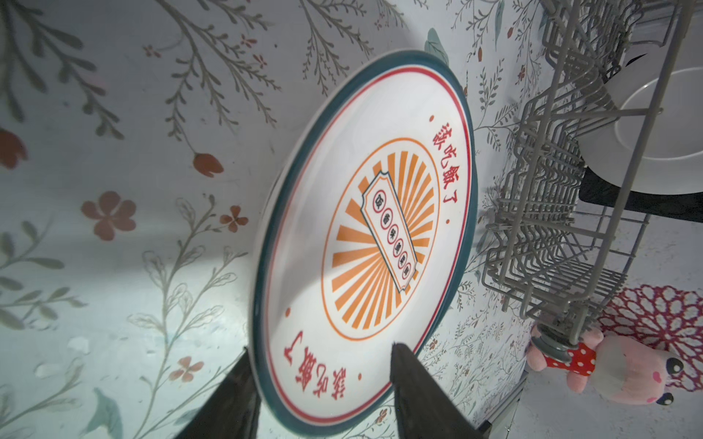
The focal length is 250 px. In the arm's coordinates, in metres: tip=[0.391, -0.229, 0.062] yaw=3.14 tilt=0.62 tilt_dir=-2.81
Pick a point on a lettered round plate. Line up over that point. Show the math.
Lettered round plate: at (367, 231)
Going straight down, the gripper lands at: (302, 316)
Error right in the image ≈ 0.046 m
Error up in the image ≈ 0.029 m
Image right, in the arm's axes = (cos(yaw), sin(yaw)) = (cos(3.14), sin(3.14)) = (-1.000, 0.002)
Image up, in the arm's axes = (-sin(yaw), cos(yaw)) = (-0.002, -1.000)
Move = error right · image right + error up · image up = 0.046 · (-1.000, 0.002) + 0.029 · (-0.002, -1.000) = (-0.046, -0.029) m
Goal = tip + move = (0.391, -0.229) + (-0.046, -0.029) = (0.345, -0.258) m
Length of the move = √((-0.046)² + (-0.029)²) = 0.054 m
Lined up before moving (within 0.02 m)? 0.054 ≥ 0.02, so no
